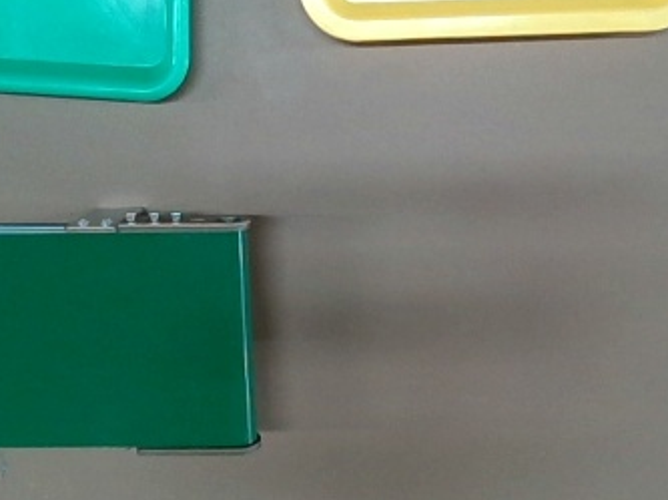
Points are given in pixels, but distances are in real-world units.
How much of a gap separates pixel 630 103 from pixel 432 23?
0.150 metres

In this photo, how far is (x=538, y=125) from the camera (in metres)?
0.533

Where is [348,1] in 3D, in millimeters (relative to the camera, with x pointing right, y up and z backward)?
(10, 166, -518)

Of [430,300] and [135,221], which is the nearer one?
[135,221]

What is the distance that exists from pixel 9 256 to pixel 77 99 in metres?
0.119

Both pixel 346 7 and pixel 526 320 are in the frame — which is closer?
pixel 346 7

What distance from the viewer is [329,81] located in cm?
53.5

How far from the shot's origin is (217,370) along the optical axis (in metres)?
0.521

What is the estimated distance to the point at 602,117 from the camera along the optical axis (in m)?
0.528

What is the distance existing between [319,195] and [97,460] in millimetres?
275

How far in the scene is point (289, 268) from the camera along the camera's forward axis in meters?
0.570

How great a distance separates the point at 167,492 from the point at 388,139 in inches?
12.88

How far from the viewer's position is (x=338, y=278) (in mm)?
569

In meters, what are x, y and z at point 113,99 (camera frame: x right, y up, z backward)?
(-0.147, 0.101, -0.529)

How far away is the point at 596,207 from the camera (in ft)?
1.784

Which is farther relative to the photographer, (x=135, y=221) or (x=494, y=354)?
(x=494, y=354)

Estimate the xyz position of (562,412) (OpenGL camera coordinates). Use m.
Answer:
(0.175, -0.125, -0.584)

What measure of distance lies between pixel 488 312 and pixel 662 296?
0.425 feet

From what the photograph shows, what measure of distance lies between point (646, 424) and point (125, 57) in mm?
468

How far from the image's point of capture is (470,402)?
1.925ft

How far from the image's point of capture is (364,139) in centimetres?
54.4
